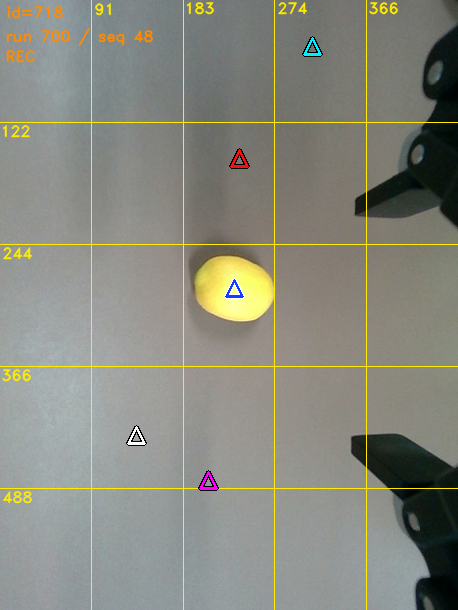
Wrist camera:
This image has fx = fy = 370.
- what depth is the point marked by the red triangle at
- 39.5 cm
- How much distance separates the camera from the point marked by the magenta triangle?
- 41.6 cm
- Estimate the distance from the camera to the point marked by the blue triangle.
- 34.3 cm
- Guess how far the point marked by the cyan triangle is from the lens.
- 41.7 cm
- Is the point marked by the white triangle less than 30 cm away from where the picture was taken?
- No
